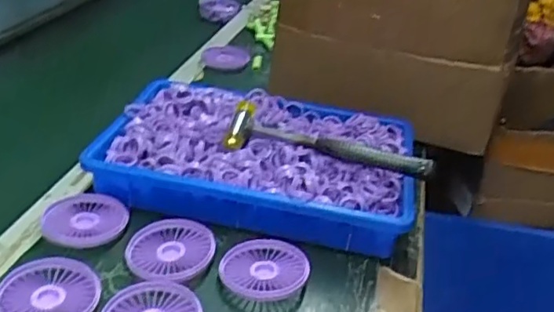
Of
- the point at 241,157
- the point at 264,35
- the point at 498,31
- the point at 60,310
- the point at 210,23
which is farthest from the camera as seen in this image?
the point at 210,23

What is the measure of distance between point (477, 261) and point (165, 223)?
644mm

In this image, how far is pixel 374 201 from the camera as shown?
0.640m

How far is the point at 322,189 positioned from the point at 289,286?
0.118 metres

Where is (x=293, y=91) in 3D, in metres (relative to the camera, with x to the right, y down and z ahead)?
(0.029, -0.113, 1.021)

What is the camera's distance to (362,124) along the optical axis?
2.517 ft

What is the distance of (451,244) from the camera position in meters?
1.031

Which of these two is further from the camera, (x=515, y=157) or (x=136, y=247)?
(x=515, y=157)

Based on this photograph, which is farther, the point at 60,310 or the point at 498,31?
the point at 498,31

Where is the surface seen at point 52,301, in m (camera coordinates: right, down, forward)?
(-0.201, 0.130, 0.524)

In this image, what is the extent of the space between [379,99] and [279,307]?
61.3 cm

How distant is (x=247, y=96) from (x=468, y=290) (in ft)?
1.896

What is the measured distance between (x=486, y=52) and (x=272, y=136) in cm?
43.9

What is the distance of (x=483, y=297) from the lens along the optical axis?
1068 millimetres

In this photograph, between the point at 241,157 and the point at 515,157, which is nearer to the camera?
the point at 241,157

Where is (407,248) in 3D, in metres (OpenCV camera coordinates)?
(0.148, 0.105, 0.663)

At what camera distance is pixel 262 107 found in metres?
0.765

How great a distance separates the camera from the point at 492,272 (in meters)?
1.053

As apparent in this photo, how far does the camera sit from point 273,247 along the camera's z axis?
0.620m

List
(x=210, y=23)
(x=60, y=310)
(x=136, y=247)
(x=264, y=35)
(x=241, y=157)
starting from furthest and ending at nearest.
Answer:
1. (x=210, y=23)
2. (x=264, y=35)
3. (x=241, y=157)
4. (x=136, y=247)
5. (x=60, y=310)

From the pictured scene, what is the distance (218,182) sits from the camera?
2.069 feet

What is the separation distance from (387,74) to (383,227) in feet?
1.575

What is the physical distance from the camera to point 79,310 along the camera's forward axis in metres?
0.518
